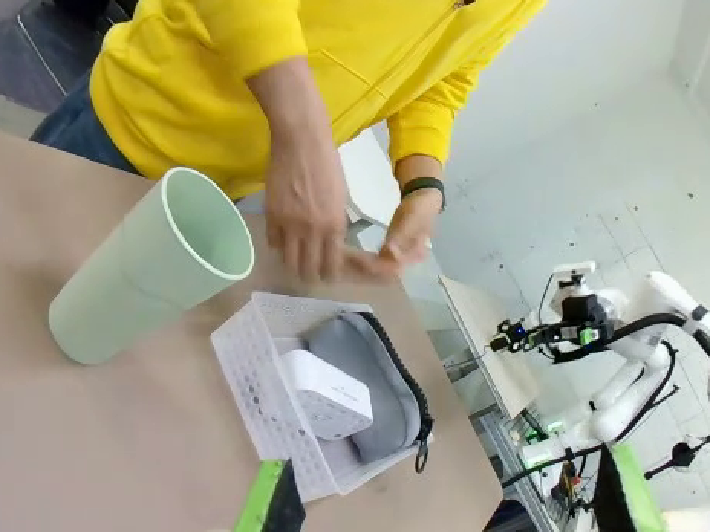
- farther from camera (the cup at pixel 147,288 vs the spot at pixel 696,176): The spot at pixel 696,176.
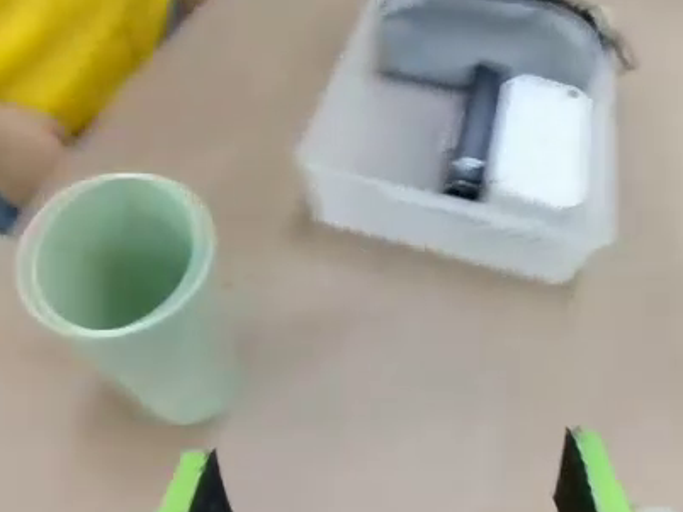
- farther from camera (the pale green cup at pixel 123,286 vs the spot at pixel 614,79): The spot at pixel 614,79.
